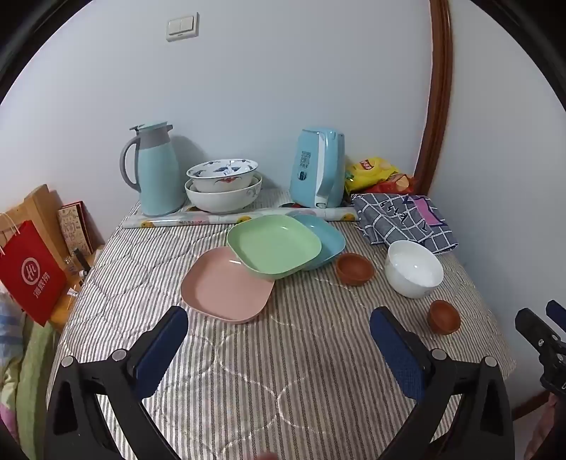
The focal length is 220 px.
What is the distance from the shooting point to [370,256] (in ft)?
1.410

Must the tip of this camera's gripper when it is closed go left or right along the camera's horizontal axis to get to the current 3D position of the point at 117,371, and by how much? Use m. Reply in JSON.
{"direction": "left", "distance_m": 0.057}

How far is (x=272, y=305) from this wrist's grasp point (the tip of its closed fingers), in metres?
0.211

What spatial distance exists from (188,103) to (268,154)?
11.21 inches

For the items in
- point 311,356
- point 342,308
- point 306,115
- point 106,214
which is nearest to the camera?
point 311,356

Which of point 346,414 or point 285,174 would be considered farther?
point 285,174

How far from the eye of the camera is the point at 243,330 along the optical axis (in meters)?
0.297

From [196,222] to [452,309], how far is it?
0.563 m

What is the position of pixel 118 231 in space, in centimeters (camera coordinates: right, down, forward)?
(-42.5, -3.8, 45.8)

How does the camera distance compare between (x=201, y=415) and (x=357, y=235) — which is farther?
(x=357, y=235)

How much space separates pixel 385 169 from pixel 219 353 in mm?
600

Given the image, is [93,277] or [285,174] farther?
[285,174]

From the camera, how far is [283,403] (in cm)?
21.6

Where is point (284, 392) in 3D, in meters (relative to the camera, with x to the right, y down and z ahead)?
(0.006, 0.183, 0.227)

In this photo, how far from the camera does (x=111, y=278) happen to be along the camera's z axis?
13.48 inches

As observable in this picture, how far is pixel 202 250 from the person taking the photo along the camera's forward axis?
0.424m

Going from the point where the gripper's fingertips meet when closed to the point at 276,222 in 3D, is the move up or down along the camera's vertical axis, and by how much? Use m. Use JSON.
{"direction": "up", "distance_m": 0.081}

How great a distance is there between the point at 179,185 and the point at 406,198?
599 millimetres

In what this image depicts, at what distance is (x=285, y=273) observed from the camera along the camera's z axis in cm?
31.6

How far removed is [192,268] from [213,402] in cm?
21.9

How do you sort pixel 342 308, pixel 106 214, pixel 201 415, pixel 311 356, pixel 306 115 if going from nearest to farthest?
pixel 201 415
pixel 311 356
pixel 342 308
pixel 306 115
pixel 106 214

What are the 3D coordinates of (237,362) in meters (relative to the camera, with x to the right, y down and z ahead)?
(-0.056, 0.155, 0.255)

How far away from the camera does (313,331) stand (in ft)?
0.984

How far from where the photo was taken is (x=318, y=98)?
504 millimetres

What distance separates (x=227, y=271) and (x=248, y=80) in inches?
19.40

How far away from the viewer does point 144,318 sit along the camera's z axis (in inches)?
11.42

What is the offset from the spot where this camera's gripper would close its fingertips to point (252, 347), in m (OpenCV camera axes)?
(-0.037, 0.105, 0.146)
